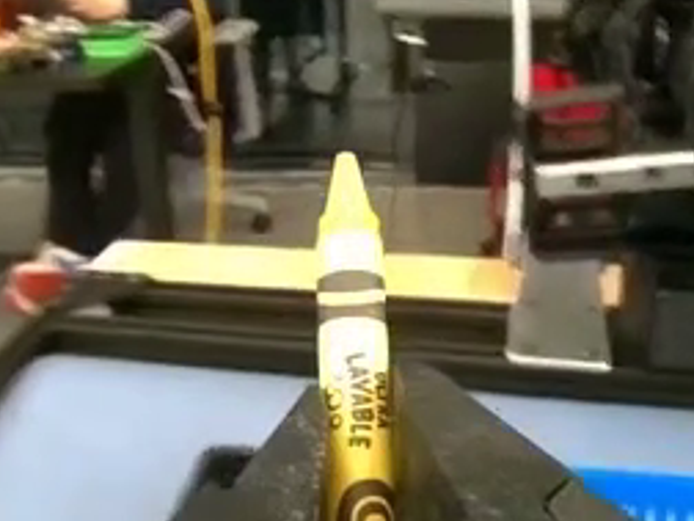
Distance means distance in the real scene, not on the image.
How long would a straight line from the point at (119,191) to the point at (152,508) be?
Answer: Roughly 1933 millimeters in a straight line.
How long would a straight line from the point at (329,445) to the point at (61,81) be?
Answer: Roughly 1832 millimeters in a straight line.
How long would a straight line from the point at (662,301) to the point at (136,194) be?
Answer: Roughly 1855 millimeters in a straight line.
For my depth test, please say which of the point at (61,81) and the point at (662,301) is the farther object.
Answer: The farther one is the point at (61,81).
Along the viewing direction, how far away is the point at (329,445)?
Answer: Around 88 millimeters.
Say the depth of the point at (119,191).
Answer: Depth: 2253 millimeters.
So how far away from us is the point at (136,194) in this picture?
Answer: 2178 millimeters from the camera.
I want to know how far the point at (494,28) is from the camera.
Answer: Its depth is about 852 millimeters.
